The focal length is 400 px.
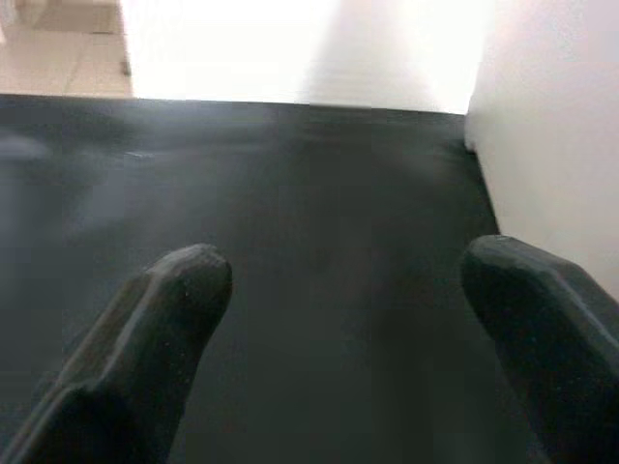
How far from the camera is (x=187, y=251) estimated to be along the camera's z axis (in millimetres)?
88

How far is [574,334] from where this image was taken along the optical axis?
2.47 inches

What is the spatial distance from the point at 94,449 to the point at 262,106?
16.46 inches

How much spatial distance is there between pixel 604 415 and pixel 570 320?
14 mm

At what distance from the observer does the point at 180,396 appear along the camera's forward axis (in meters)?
0.075

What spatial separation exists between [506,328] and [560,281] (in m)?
0.017

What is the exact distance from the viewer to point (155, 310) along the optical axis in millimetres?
68

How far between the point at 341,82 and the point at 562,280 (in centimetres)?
41.1

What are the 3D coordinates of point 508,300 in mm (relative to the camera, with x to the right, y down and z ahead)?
(40, 14, 81)

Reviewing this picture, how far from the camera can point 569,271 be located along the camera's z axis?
0.073 metres

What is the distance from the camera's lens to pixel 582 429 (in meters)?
0.062

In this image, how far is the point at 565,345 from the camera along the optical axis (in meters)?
0.065

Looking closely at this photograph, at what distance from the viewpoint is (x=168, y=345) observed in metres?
0.069

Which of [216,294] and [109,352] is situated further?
[216,294]

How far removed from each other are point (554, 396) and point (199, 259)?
73 mm

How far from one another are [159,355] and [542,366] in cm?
6.7

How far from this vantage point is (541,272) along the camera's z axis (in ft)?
0.242

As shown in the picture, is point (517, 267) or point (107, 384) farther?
point (517, 267)

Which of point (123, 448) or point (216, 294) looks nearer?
point (123, 448)

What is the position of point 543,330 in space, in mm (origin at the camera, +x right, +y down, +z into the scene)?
(41, 18, 70)

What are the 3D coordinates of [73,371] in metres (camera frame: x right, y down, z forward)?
(-0.035, 0.020, 0.057)
